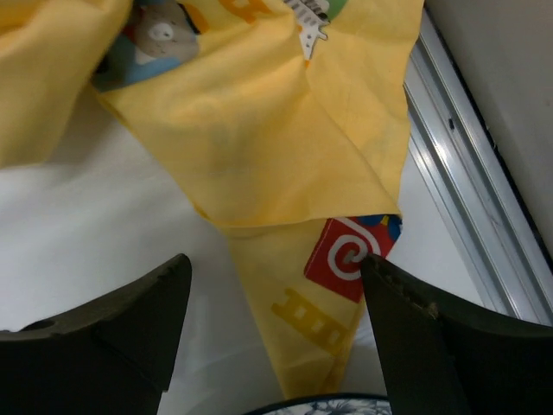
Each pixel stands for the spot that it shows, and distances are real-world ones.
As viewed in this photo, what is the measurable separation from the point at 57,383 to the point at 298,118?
11.8 centimetres

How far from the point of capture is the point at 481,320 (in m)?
0.076

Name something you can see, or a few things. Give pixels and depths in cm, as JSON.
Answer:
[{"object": "side rail", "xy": [467, 173], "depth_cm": 16.2}]

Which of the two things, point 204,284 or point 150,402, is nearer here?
point 150,402

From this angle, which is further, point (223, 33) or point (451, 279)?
point (451, 279)

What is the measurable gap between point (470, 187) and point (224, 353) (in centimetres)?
13.9

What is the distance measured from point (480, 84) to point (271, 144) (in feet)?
0.363

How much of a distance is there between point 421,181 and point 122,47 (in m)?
0.140

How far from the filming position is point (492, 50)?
0.160m

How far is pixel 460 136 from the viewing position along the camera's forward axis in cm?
16.3

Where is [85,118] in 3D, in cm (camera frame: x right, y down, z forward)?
(-8.5, -4.0, 14.7)

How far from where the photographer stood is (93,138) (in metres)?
0.147

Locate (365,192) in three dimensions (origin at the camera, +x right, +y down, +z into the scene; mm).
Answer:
(34, -7, 137)

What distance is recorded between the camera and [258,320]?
0.484 ft

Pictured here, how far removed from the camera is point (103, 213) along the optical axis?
148mm

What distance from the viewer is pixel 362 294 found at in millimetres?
147

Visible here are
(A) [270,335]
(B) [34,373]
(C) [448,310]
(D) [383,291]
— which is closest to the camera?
(B) [34,373]

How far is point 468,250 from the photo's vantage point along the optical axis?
0.524ft
